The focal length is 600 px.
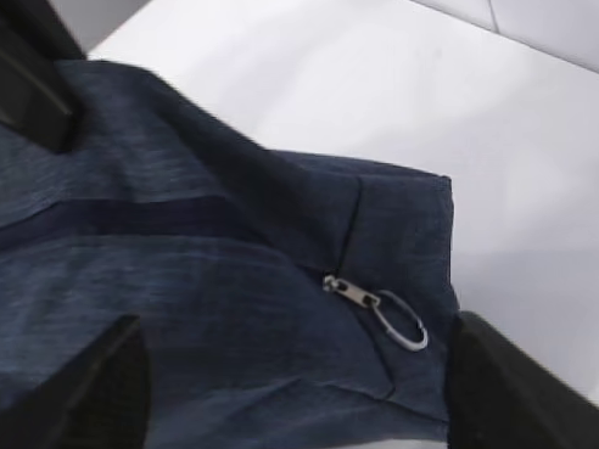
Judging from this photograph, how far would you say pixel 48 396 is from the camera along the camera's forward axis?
8.8cm

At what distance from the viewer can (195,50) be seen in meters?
0.677

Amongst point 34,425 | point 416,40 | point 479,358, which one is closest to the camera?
point 34,425

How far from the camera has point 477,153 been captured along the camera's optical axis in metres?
0.419

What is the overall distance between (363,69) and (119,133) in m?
0.389

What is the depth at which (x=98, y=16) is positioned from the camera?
1215 mm

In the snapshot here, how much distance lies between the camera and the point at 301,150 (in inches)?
19.82

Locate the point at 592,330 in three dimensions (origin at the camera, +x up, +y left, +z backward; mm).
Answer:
(-57, -157, -322)

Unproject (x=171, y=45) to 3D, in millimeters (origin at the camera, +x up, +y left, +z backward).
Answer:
(211, 151, -708)

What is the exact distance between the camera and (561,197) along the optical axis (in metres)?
0.372

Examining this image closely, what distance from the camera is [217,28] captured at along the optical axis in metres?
0.681

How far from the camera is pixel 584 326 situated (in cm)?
32.5

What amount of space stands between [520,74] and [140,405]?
403 mm

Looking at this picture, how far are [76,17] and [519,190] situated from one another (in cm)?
106.3

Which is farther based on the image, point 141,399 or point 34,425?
point 141,399

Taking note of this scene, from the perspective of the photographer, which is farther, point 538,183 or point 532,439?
point 538,183

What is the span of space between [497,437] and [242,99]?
51.9 centimetres

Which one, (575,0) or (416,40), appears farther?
(416,40)

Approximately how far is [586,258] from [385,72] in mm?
240

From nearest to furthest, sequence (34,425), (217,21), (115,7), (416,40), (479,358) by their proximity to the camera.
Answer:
(34,425), (479,358), (416,40), (217,21), (115,7)

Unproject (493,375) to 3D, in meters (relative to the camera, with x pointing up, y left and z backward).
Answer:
(-0.024, -0.031, -0.095)

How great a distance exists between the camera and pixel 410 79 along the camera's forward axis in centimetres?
49.0
